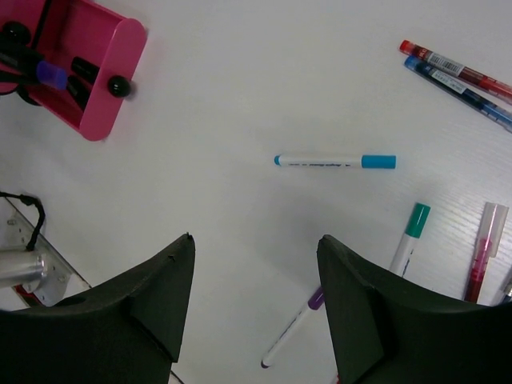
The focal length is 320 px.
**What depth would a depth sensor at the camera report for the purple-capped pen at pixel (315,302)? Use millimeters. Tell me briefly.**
319 millimetres, roughly.

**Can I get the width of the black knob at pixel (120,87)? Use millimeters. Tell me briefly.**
Approximately 29 millimetres.

